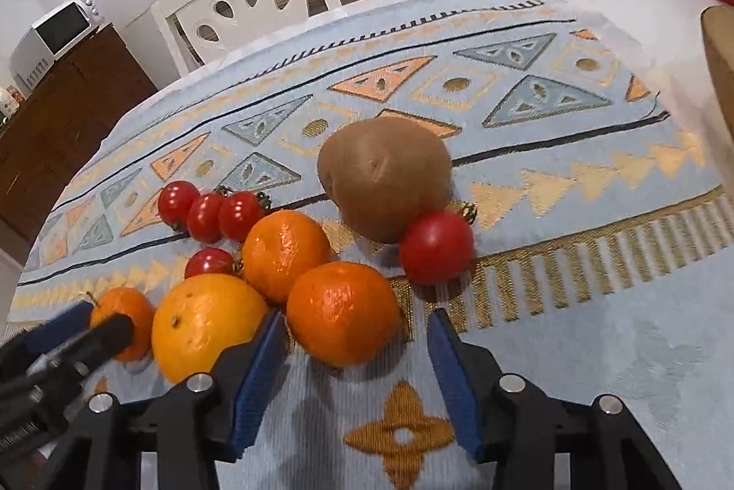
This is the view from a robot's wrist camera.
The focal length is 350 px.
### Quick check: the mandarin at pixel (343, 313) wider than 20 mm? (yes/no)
yes

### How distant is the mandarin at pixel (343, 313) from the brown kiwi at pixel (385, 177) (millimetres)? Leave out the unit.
53

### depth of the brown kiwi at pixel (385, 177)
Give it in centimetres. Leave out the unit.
13.2

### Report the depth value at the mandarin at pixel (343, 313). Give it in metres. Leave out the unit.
0.115

